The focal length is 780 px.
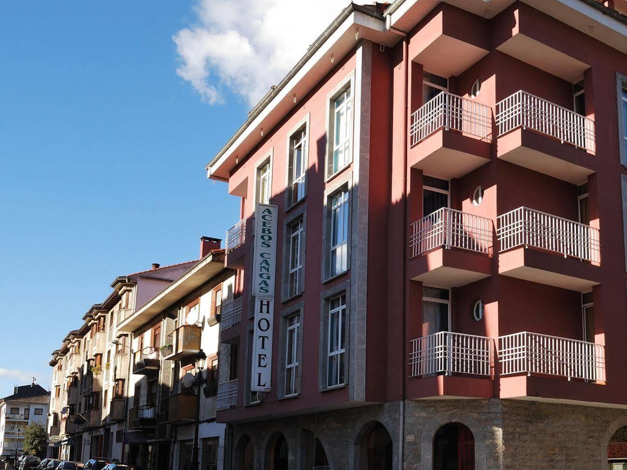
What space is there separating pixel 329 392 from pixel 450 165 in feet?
21.9

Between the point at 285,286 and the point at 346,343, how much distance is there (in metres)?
4.74

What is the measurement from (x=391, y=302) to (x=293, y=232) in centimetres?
600

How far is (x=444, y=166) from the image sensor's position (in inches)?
771

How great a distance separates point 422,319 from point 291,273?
618cm

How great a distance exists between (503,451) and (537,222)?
17.7 ft

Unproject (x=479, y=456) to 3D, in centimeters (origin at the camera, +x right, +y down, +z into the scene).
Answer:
(366, 489, 1692)

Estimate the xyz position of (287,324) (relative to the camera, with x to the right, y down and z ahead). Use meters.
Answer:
(-0.80, 2.75, 24.05)

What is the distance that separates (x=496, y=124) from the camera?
18.9 m

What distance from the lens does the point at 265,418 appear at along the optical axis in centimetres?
2483

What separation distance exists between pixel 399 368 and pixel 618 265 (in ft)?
19.9

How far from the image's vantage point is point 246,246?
90.1 feet

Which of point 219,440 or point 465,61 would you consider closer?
point 465,61

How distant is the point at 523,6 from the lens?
19148 mm

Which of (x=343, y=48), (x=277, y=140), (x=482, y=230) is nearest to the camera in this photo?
(x=482, y=230)

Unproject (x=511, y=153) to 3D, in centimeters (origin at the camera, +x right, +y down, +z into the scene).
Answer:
(475, -195, 1851)

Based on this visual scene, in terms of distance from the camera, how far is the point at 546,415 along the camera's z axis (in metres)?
17.5

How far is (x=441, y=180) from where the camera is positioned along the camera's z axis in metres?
20.4

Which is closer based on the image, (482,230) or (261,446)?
(482,230)

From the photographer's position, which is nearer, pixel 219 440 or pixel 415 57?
pixel 415 57

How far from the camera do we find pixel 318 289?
22.0 metres

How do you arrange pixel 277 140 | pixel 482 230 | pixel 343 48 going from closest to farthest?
pixel 482 230 < pixel 343 48 < pixel 277 140

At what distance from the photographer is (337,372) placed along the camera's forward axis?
67.3 ft
